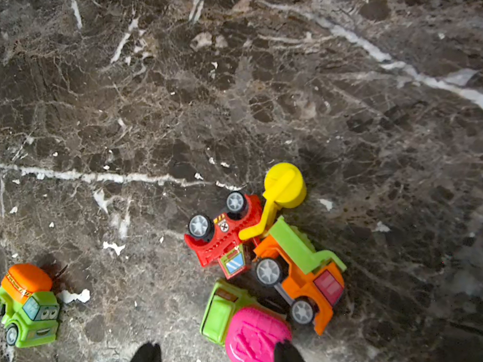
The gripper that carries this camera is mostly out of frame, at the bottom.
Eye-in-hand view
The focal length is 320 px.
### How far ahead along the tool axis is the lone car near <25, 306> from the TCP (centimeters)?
8.8

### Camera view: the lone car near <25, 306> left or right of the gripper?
left

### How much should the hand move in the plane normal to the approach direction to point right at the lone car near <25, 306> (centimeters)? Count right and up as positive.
(-12.3, -8.0)

